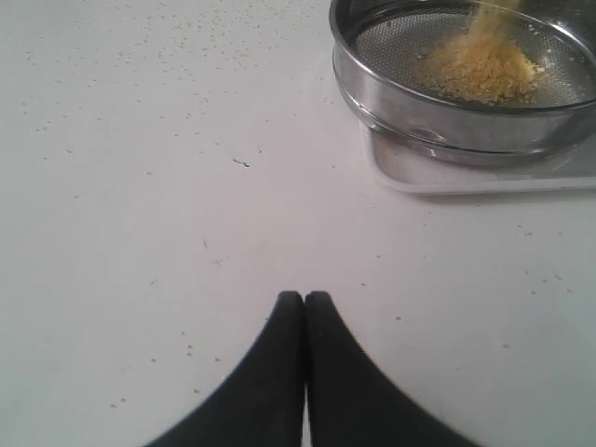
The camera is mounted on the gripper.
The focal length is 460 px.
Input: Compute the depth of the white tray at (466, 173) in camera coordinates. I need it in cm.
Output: Around 30.2 centimetres
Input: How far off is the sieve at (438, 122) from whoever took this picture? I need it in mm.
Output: Around 272 millimetres
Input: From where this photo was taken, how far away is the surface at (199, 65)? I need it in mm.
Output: Around 397 millimetres
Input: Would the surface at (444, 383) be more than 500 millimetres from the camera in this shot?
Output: No
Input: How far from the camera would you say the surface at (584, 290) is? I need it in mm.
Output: Around 243 millimetres
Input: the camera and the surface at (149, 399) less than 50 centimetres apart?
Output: Yes
